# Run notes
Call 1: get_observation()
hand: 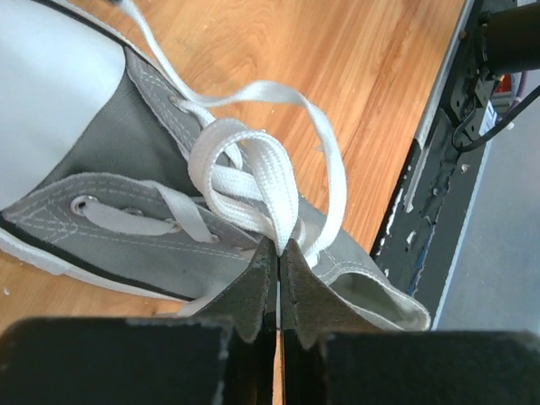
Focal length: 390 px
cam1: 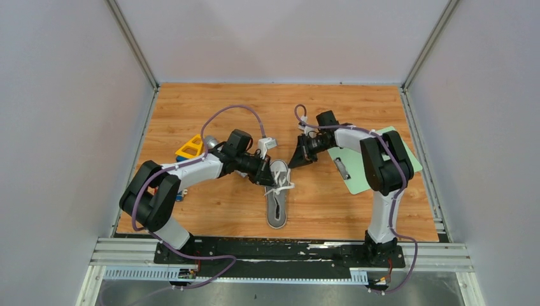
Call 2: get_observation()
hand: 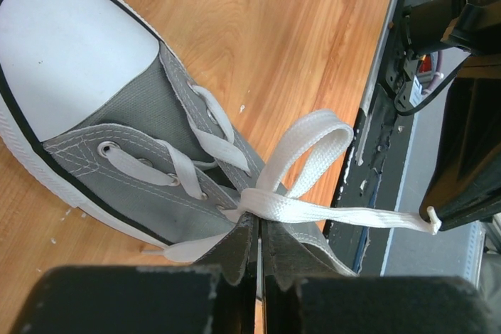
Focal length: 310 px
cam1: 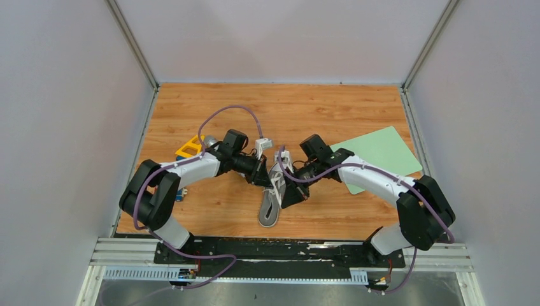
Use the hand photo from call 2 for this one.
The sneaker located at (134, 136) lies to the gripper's left.
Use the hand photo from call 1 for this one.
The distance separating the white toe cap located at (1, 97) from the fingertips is 103 mm.
